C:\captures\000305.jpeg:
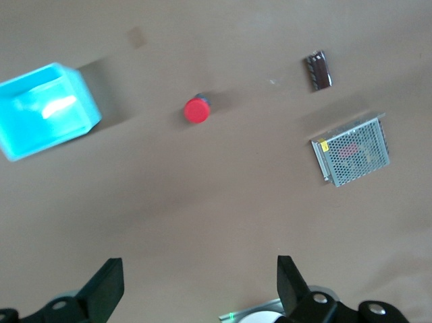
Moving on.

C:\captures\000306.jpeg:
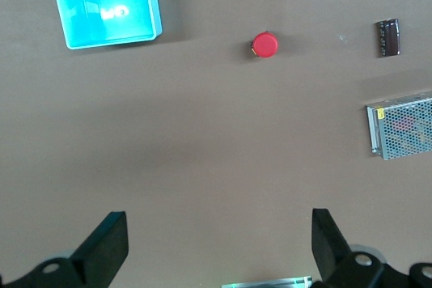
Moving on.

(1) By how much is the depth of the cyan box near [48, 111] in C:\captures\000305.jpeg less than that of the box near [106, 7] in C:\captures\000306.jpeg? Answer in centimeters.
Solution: 7.8 centimeters.
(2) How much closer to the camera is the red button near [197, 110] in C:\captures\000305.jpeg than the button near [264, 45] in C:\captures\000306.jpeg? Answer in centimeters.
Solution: 8.0 centimeters.
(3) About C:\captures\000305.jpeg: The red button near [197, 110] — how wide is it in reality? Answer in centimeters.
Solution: About 4.4 centimeters.
